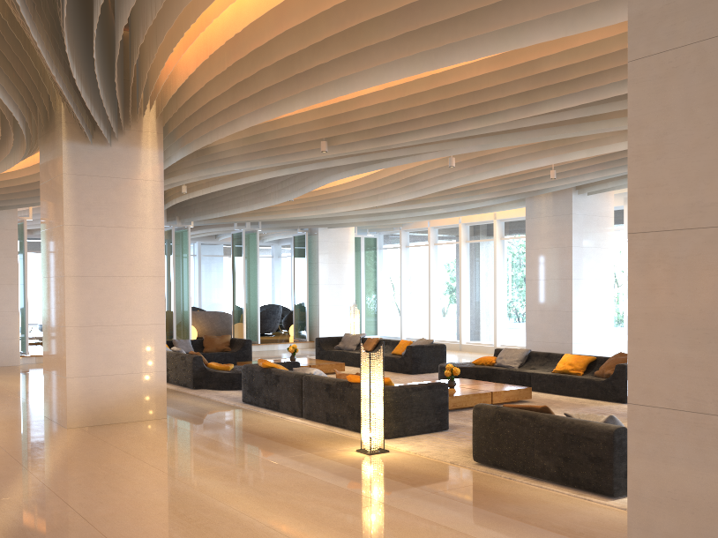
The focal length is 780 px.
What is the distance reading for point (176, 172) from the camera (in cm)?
1319

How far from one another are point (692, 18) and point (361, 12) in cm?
388

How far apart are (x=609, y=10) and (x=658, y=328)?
3.44m

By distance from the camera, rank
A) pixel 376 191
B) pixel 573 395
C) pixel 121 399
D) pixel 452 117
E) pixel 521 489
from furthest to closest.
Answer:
pixel 376 191, pixel 573 395, pixel 121 399, pixel 452 117, pixel 521 489

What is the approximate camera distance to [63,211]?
9.83m

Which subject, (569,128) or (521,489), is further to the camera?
(569,128)

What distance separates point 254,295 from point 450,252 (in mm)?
5659

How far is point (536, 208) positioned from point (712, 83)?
1335cm

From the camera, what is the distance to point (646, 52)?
2.78m

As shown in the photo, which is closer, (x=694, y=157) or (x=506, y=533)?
(x=694, y=157)

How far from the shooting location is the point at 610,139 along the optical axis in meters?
10.2

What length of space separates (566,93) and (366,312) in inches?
672

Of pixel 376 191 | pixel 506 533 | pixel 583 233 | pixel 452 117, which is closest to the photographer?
pixel 506 533

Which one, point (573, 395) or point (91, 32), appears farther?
point (573, 395)

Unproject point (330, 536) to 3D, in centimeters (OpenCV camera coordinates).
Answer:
(-20, 182, 526)

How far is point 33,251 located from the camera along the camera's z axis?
2591 centimetres

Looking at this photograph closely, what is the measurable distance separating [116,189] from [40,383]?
245 inches

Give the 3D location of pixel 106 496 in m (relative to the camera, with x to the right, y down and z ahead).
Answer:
(-2.06, 1.87, 6.44)

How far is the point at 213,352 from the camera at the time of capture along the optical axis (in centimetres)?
1774

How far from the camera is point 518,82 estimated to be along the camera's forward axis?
7949 millimetres

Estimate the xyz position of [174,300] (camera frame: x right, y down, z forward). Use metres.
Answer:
(-4.82, 0.83, 20.79)

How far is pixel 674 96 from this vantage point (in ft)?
8.79

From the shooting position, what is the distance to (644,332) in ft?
9.04
